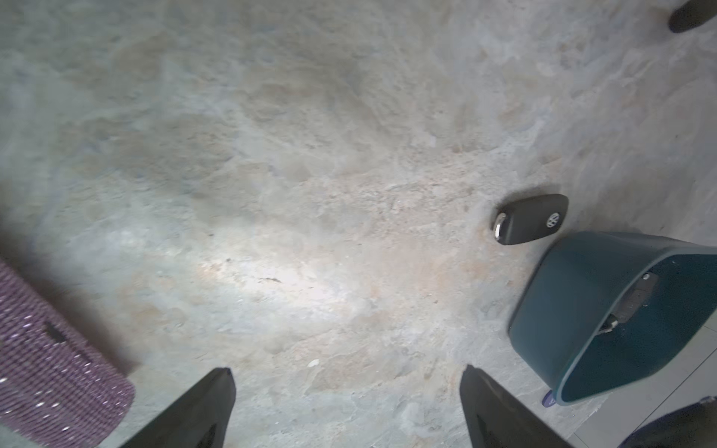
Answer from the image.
Q1. Measuring the black car key seen at [531, 218]'s sideways offset from the gripper along the camera's right-to-left axis, is it negative or positive?
A1. Negative.

Q2. Suppose a fan blew on the black car key seen at [531, 218] from the side that faces the centre of the picture. Which way would it get pushed, left or right?
A2. Right.

